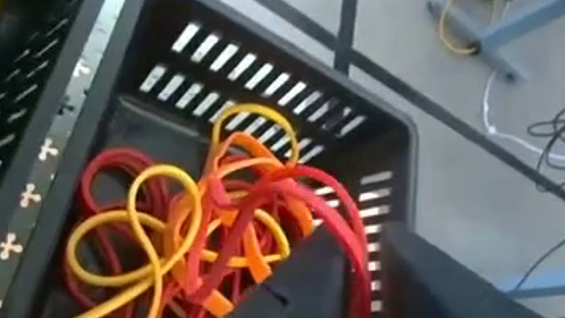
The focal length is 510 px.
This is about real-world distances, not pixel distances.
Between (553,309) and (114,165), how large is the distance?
217.0cm

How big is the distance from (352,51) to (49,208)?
175.3 centimetres

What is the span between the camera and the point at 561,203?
2.41 metres

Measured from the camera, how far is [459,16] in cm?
223.4

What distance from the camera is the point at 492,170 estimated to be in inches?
83.43

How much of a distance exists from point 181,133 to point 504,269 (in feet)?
6.67

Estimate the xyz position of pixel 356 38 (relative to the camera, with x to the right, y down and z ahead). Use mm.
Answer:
(273, -436, 1835)

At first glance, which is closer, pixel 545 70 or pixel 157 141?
pixel 157 141

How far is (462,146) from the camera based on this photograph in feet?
6.67

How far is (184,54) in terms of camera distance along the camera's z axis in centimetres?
17.0

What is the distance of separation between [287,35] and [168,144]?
58.88 inches

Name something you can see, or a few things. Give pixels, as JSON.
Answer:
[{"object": "red rubber band", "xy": [341, 238]}]

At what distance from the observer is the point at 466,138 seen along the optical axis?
2.06m

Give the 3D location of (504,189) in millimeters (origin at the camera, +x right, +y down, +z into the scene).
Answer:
(954, 129, 2130)

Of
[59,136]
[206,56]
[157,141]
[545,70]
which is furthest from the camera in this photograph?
[545,70]

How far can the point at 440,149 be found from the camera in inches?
76.39

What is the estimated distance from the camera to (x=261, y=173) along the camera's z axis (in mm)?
193

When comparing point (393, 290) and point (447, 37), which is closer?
point (393, 290)
